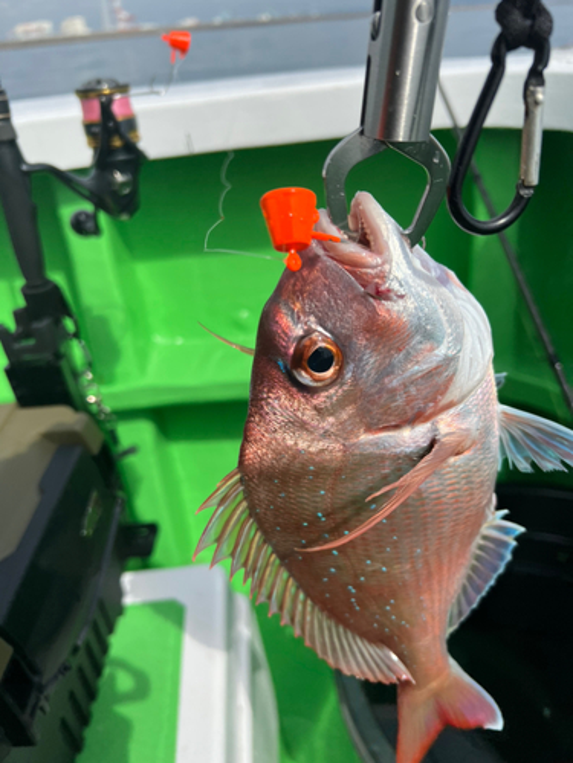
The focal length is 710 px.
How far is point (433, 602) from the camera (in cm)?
33.8
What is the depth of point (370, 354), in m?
0.279
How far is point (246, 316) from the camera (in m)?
0.621
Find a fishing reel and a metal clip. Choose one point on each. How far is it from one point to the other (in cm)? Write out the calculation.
Fishing reel: pixel (107, 156), depth ≈ 45.3 cm
Metal clip: pixel (526, 142), depth ≈ 26.9 cm
Offset in the image plane ≈ 21.3 cm
Depth offset = 45.3 - 26.9 = 18.4 cm
Straight-line distance = √(offset in the image plane² + depth offset²) = √(21.3² + 18.4²) = 28.1 cm
